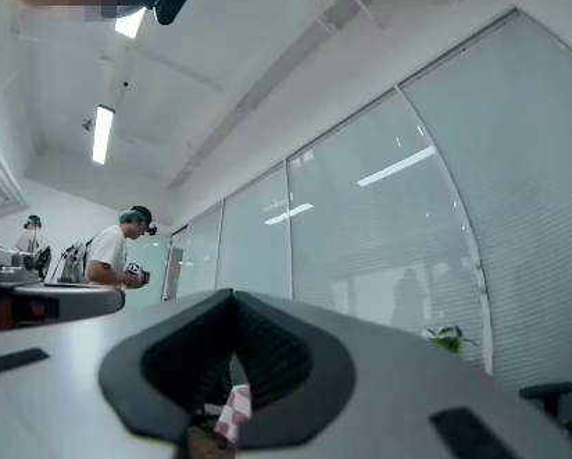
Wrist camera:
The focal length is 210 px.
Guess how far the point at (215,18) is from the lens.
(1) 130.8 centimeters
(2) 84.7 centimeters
1
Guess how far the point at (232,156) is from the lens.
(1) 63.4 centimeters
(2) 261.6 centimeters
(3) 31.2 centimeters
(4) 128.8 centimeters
2
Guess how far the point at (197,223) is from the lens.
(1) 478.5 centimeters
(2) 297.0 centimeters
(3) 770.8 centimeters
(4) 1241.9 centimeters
2
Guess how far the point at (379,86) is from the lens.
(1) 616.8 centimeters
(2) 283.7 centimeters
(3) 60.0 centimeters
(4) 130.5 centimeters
4
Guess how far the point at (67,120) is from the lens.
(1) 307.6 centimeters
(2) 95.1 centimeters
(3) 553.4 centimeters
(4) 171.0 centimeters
4
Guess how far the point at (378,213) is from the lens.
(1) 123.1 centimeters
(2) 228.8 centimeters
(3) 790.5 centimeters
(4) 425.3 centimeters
1
